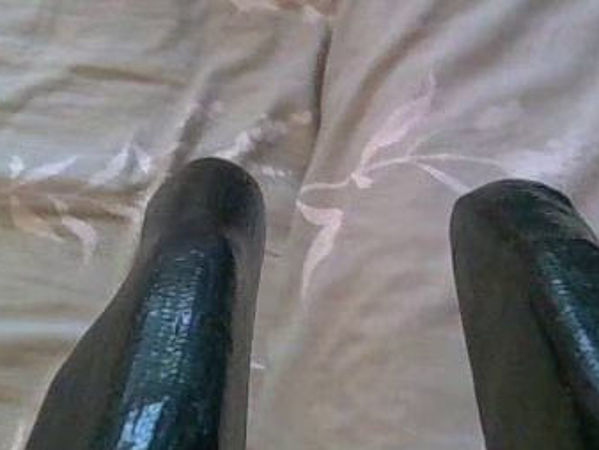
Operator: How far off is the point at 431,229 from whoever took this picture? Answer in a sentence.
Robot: The camera is separated from the point at 431,229 by 39.1 cm.
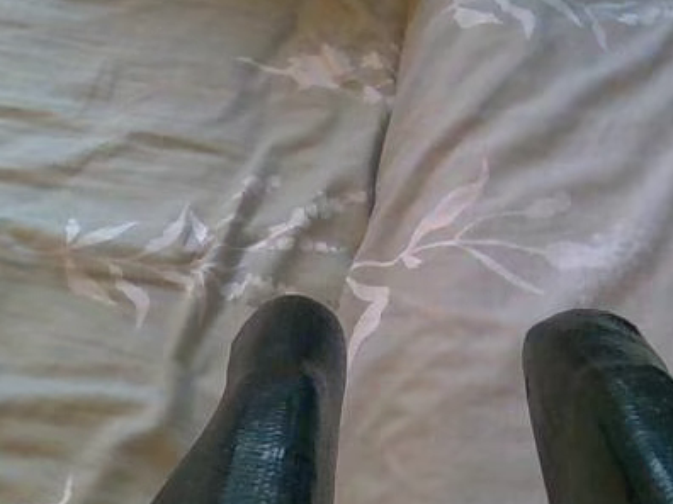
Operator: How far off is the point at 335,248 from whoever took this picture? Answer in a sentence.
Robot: The camera is separated from the point at 335,248 by 50.3 cm.
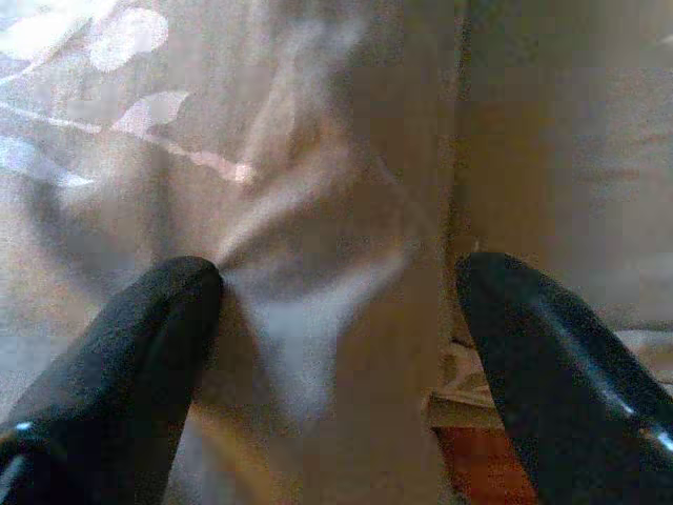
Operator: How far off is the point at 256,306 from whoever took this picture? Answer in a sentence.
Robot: The camera is separated from the point at 256,306 by 10.3 cm.
